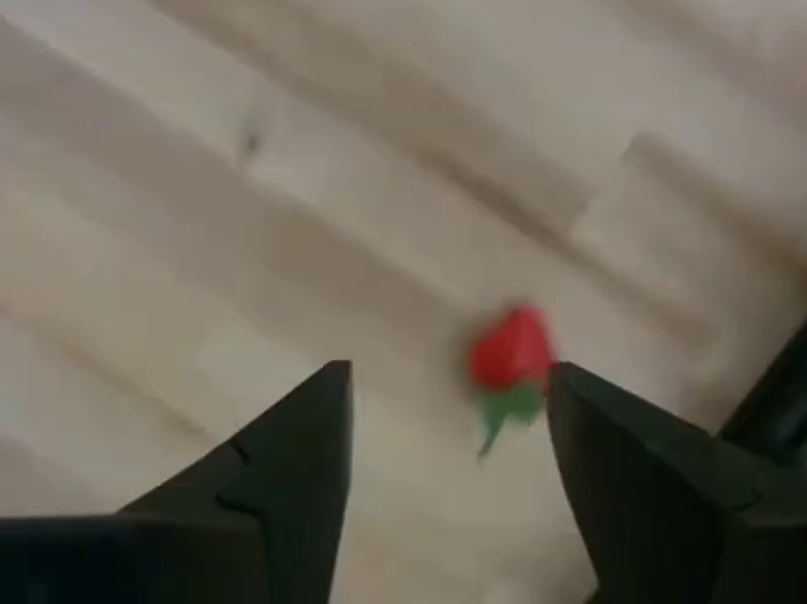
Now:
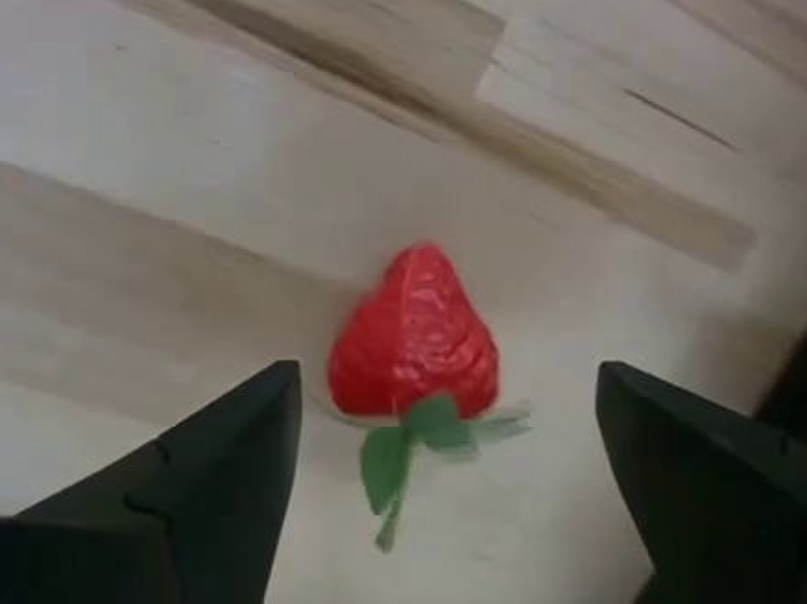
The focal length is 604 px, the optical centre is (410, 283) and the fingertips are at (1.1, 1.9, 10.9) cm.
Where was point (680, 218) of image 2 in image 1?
[675, 319]
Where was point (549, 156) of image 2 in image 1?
[606, 271]
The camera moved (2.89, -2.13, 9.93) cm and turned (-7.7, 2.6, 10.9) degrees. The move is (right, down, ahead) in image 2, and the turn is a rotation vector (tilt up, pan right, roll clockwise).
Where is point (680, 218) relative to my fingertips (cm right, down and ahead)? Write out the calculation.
Match in image 1: (675, 319)
Lens distortion: small
With the camera's turn undone = (675, 319) rotated by (7.7, -2.6, -10.9) degrees = (639, 191)
Parallax in x = 639 − 680 = -41 px
Pixels from centre = 639 − 410 = 229 px
Depth = (focal length × move right − pixels from centre × move ahead) ÷ parallax = (604 × 2.89 − 229 × 9.93) ÷ (-41) = (1745.56 − 2273.97) ÷ (-41) = -528.41 ÷ (-41) = 12.9 cm
Right of the camera = (x − centre x) × depth ÷ focal length = (680 − 410) × 12.9 ÷ 604 = 5.8 cm
Down from the camera = (y − centre y) × depth ÷ focal length = (218 − 283) × 12.9 ÷ 604 = -1.4 cm
Offset = (right, down, depth) − fingertips = (5.8, -1.4, 12.9) − (1.1, 1.9, 10.9) = (4.7, -3.3, 2.0) cm
Between the fingers? no
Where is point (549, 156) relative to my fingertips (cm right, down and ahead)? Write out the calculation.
Match in image 1: (606, 271)
Lens distortion: small, but the point shifts too little to triangulate reliably
Estimated depth ≈ 12.0 cm
Right of the camera = (x − centre x) × depth ÷ focal length = (549 − 410) × 12.0 ÷ 604 = 2.8 cm
Down from the camera = (y − centre y) × depth ÷ focal length = (156 − 283) × 12.0 ÷ 604 = -2.5 cm
Offset = (right, down, depth) − fingertips = (2.8, -2.5, 12.0) − (1.1, 1.9, 10.9) = (1.7, -4.4, 1.1) cm
Between the fingers? no
